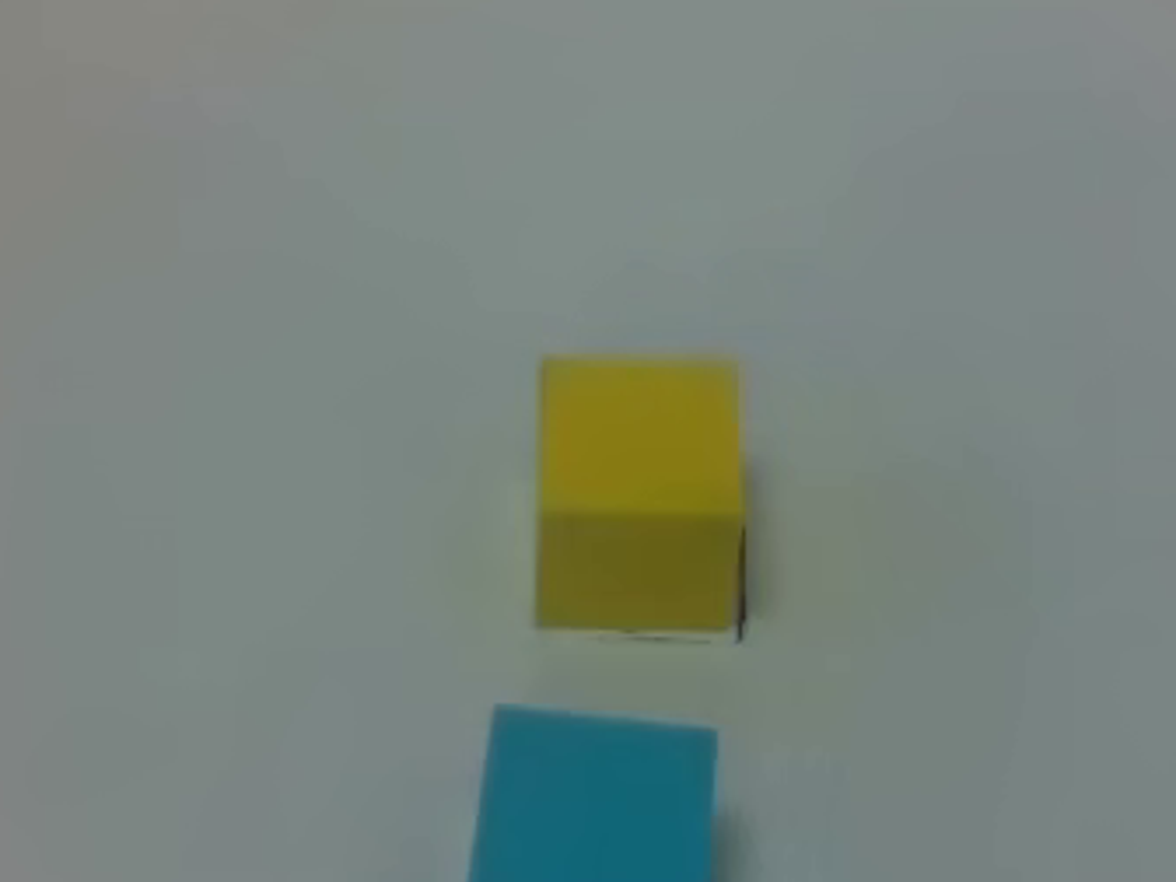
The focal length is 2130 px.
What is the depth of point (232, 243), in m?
0.499
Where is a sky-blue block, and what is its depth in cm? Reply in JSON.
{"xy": [593, 862], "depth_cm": 36.6}
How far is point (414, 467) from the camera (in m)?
0.462
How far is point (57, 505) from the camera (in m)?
0.447
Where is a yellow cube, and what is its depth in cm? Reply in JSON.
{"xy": [638, 432], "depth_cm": 42.2}
